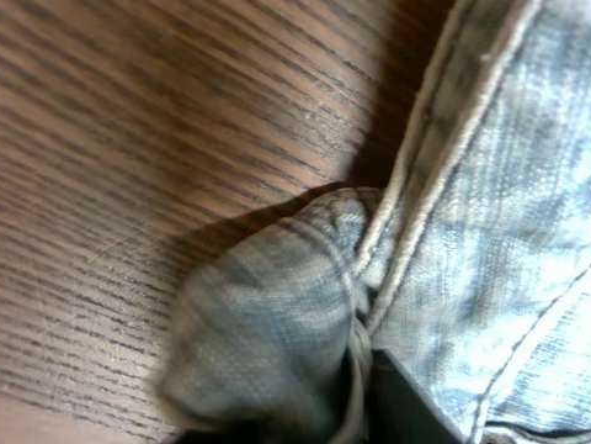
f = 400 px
> Distance from the surface at (x=493, y=176) to the surface at (x=518, y=299)? Measure in centimetres.
3.4
> What distance separates the surface at (x=518, y=299) from the camera? Measure in centimetres.
9.4
> Camera distance of the surface at (x=256, y=91)? Measure in centimetres.
8.3
> What's the length of the vector from the surface at (x=280, y=32) to the surface at (x=224, y=342)? Measure in centimetres.
6.2
> Let me know the depth of the surface at (x=280, y=32). Measure in centimetres.
8.0
